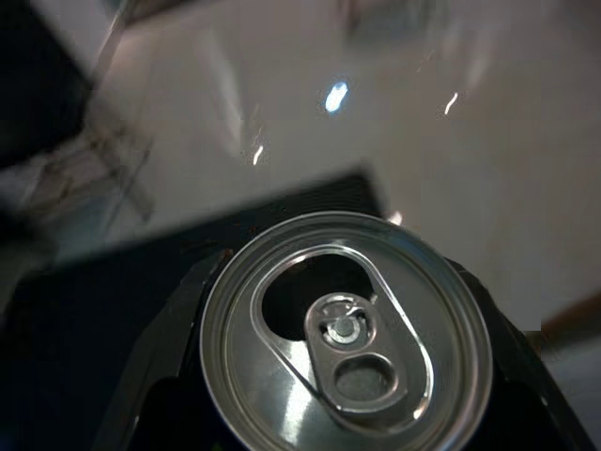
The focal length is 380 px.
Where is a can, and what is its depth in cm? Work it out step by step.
Location: (345, 340)
Opposite edges: (201, 331), (485, 331)
Size in pixels = 485 - 201 = 284 px
True size ≈ 5.0 cm
Distance = focal length × true size / size in pixels = 380 × 5.0 / 284 = 6.7 cm
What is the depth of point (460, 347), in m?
0.07
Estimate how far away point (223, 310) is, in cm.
7.1
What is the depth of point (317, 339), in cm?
6.8
